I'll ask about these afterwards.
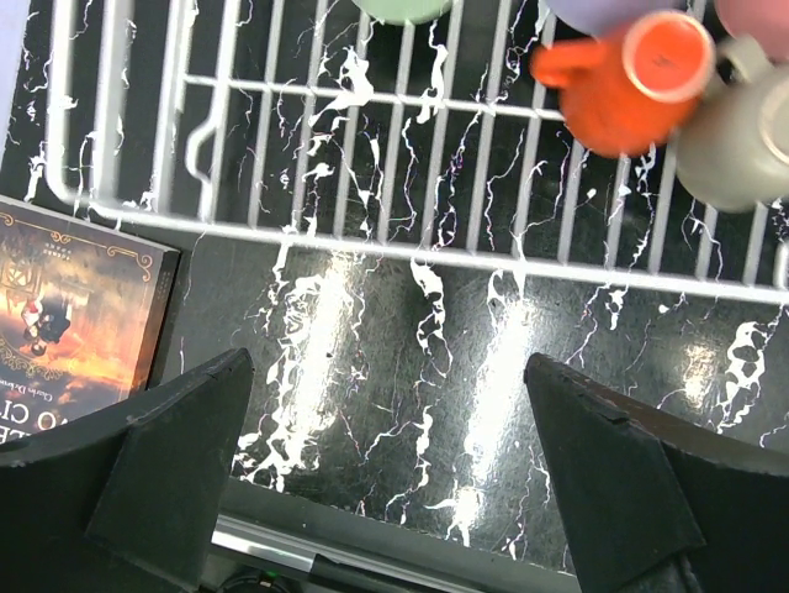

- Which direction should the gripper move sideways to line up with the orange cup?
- Right
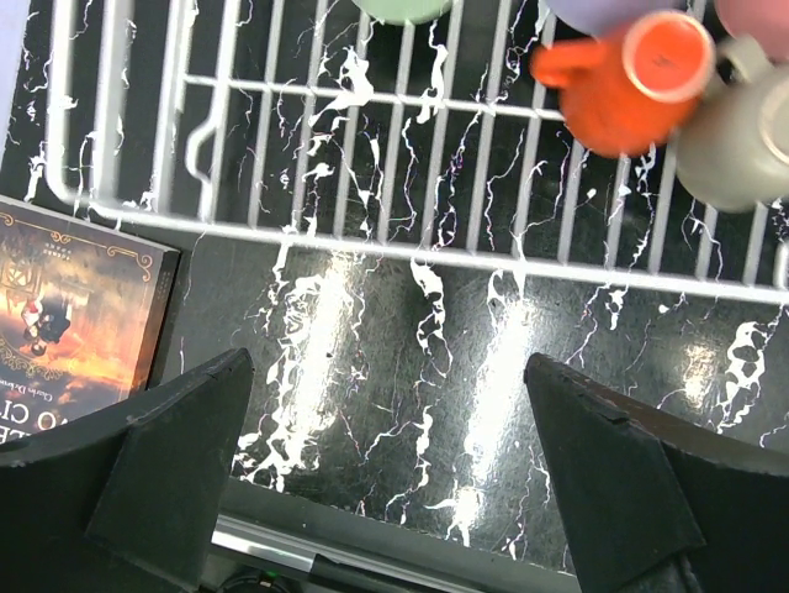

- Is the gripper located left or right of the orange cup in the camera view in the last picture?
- Left
